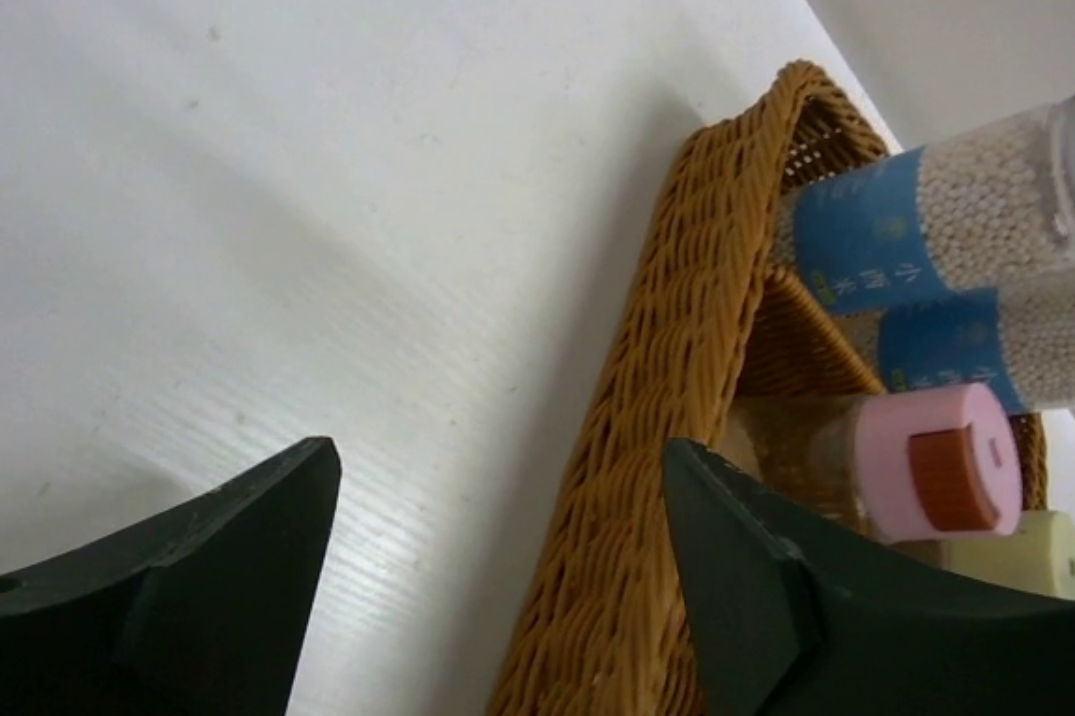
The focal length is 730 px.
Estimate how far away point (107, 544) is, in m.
0.091
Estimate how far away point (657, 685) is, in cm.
18.9
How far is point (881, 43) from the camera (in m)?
0.513
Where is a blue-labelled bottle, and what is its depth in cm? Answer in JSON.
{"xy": [1017, 199], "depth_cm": 24.0}
